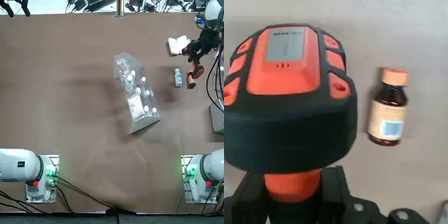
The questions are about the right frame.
Give the true size of the brown bottle at (387, 110) along its longest axis.

3.9 in

How much is the width of the brown bottle at (387, 110)?

1.7 in

From the camera, how far is the brown bottle at (387, 110)?

11.7 in

